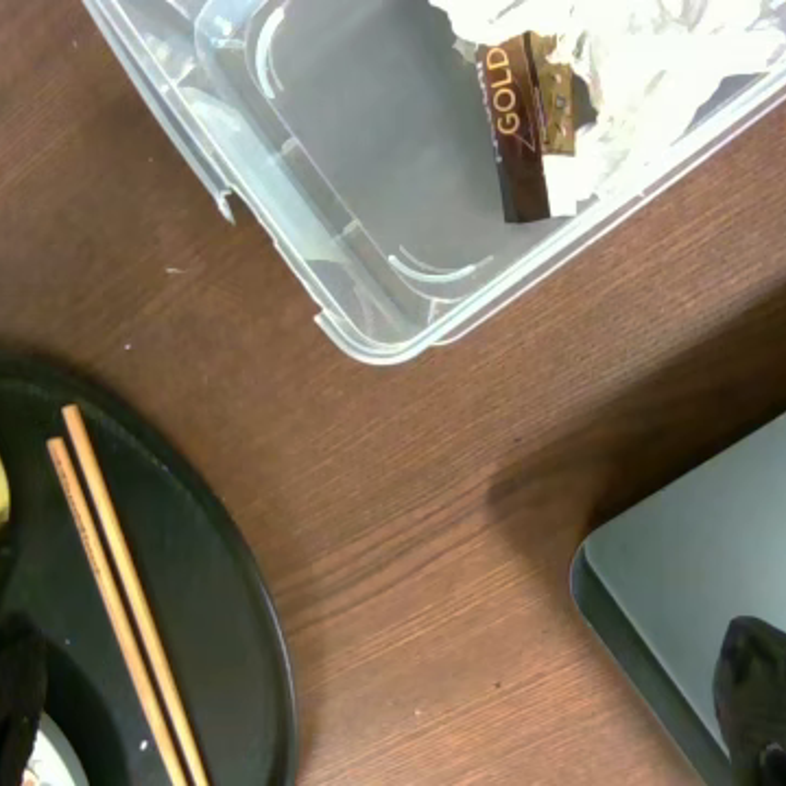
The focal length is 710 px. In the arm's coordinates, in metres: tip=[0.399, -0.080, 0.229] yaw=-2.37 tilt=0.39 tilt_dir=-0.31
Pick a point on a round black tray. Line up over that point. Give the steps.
Round black tray: pixel (215, 612)
Going straight down, the gripper lands at: (476, 425)
Gap right in the image ≈ -0.129 m
Gap up in the image ≈ -0.099 m
Image right, in the arm's axes = (cos(yaw), sin(yaw)) = (cos(-2.37), sin(-2.37)) = (-0.717, -0.697)
Image up, in the arm's axes = (-sin(yaw), cos(yaw)) = (0.697, -0.717)
Move = gap right · image right + gap up · image up = -0.129 · (-0.717, -0.697) + (-0.099) · (0.697, -0.717) = (0.023, 0.161) m
New position = tip + move = (0.399, -0.080) + (0.023, 0.161) = (0.422, 0.081) m
Distance to move = √(0.023² + 0.161²) = 0.163 m
Already lined up (within 0.02 m)? 0.163 ≥ 0.02, so no
